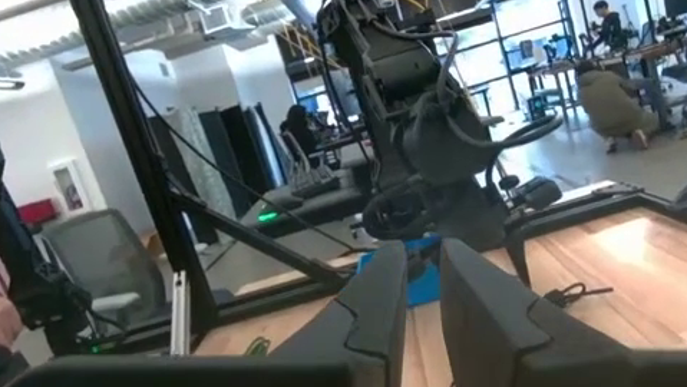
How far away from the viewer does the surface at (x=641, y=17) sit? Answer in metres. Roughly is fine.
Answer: 4.28
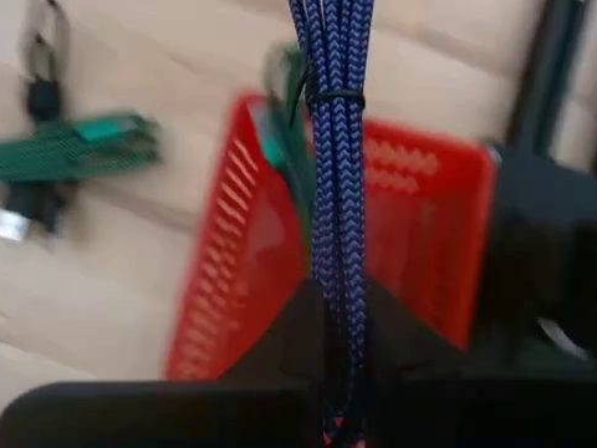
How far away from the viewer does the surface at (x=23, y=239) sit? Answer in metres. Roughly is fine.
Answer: 0.21
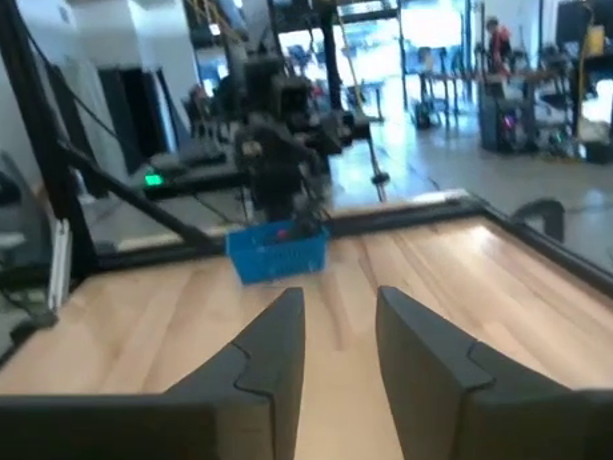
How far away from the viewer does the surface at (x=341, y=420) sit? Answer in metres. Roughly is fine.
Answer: 0.37
